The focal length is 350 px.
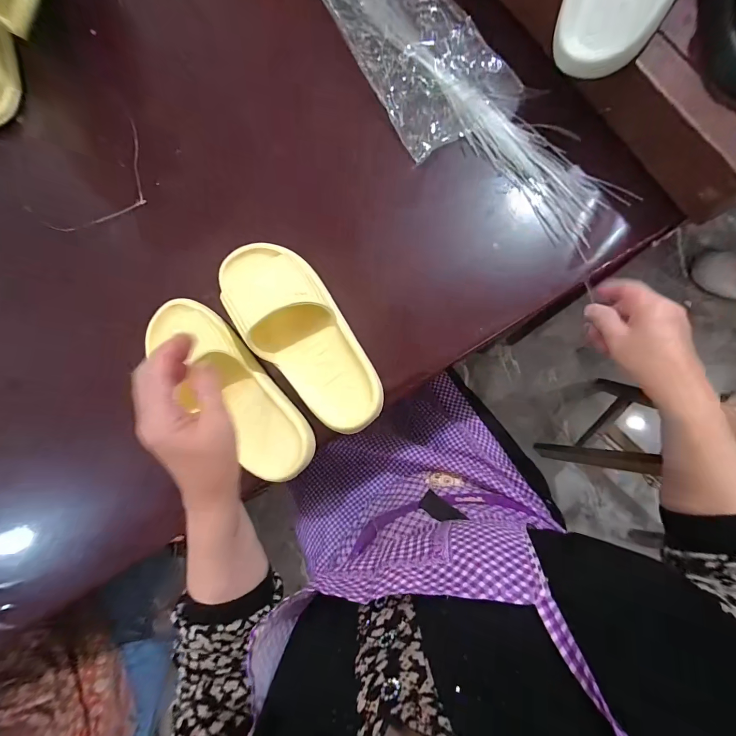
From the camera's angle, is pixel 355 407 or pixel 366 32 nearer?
pixel 355 407

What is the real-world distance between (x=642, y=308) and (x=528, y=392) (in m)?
0.838

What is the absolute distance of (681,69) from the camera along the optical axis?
0.322 metres

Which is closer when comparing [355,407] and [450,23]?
[355,407]

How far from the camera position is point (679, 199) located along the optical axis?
357 millimetres

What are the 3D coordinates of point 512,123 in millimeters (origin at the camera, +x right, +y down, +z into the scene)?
(165, -279, 401)

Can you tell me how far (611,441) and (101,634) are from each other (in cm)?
123.2

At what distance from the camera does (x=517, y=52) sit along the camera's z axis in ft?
1.385

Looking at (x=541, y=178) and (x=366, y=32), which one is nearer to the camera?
(x=541, y=178)

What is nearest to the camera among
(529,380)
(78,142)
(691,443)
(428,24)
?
(691,443)

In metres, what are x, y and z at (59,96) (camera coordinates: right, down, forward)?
(-0.483, -0.426, 0.550)

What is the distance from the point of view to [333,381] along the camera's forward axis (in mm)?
390

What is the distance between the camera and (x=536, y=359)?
3.607 feet

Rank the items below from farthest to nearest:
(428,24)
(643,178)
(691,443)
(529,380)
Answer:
(529,380) → (428,24) → (643,178) → (691,443)

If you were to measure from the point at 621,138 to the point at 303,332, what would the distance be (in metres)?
0.411

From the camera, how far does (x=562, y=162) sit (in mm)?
396

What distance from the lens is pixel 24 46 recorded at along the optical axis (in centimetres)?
51.0

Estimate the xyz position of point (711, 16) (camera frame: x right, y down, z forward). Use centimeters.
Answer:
(31.0, -31.8, 31.8)

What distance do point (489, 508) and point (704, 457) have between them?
214 mm

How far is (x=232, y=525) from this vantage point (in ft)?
1.004

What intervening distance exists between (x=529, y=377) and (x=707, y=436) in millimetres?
844

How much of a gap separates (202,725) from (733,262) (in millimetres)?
1547

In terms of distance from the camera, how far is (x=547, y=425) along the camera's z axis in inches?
43.17
